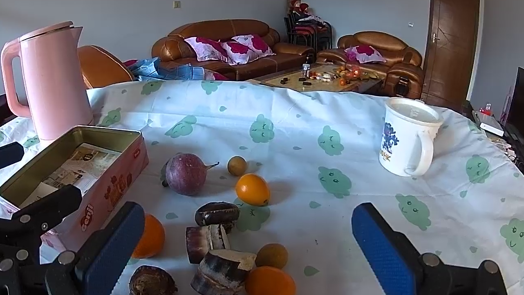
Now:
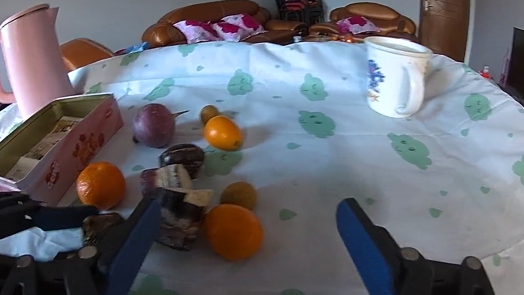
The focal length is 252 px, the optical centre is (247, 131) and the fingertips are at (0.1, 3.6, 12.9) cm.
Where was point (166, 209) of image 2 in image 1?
[221, 274]
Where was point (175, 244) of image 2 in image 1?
out of view
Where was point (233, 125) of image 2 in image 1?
[262, 183]
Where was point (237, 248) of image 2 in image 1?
out of view
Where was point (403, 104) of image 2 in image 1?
[412, 166]
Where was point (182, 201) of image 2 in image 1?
[236, 269]
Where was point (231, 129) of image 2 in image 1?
[261, 187]
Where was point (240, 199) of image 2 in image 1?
[276, 261]
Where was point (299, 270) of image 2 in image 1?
out of view
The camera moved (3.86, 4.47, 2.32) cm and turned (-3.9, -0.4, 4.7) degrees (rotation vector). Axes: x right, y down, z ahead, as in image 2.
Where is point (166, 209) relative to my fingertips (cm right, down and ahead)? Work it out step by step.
Same point in image 1: (221, 274)
Lens distortion: too large to triangulate
Estimated depth ~ 14.0 cm
Right of the camera ~ -4.8 cm
Down from the camera ~ 4.6 cm
Offset = (right, down, depth) - fingertips = (-4.8, 4.6, 14.0) - (0.1, 3.6, 12.9) = (-4.9, 1.0, 1.1) cm
Between the fingers? maybe
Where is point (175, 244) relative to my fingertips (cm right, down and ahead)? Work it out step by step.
Same point in image 1: out of view, so can't triangulate
Estimated depth ~ 13.9 cm
Right of the camera ~ -4.4 cm
Down from the camera ~ 6.9 cm
Offset = (right, down, depth) - fingertips = (-4.4, 6.9, 13.9) - (0.1, 3.6, 12.9) = (-4.5, 3.3, 1.0) cm
Between the fingers? no
